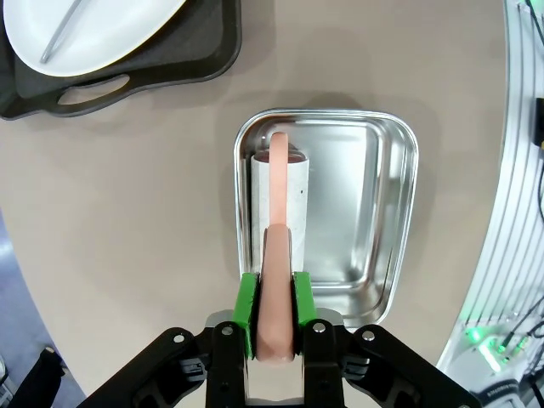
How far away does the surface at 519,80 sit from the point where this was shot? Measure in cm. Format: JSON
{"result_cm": 33.2}
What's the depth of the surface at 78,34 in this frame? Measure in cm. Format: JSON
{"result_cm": 20.4}
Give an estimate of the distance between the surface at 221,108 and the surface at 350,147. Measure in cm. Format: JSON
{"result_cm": 11.3}
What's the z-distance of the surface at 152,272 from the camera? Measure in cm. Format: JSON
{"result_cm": 31.2}
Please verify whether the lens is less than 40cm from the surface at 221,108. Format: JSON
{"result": true}
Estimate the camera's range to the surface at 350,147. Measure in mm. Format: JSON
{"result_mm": 249}
